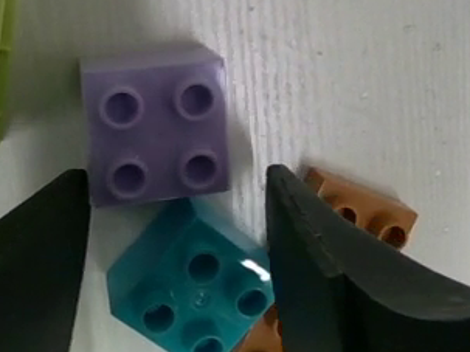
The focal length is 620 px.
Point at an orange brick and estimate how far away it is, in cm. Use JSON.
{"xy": [387, 217], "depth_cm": 16.3}
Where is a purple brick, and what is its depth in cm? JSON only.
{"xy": [155, 106], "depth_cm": 13.2}
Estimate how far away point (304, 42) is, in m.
0.156
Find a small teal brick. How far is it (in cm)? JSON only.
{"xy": [190, 284], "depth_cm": 14.4}
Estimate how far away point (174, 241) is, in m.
0.142
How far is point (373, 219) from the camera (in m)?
0.164
